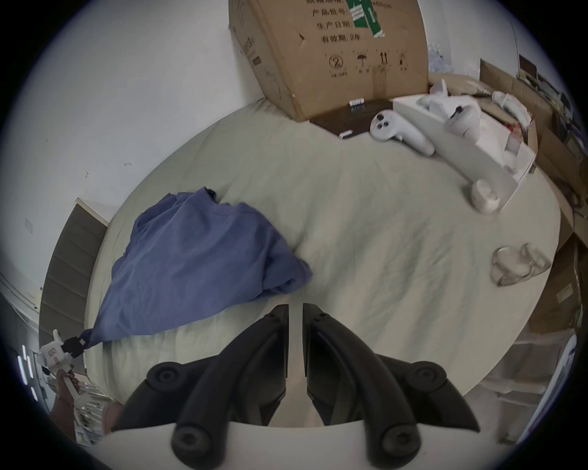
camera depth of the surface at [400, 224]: 182 millimeters.
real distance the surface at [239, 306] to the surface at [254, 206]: 154 millimeters.
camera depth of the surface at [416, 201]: 189 millimeters.
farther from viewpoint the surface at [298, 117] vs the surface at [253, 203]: The surface at [298, 117].
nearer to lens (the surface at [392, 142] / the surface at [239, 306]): The surface at [239, 306].
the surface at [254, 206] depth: 272 millimeters.
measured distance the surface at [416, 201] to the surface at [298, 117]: 375 millimeters.
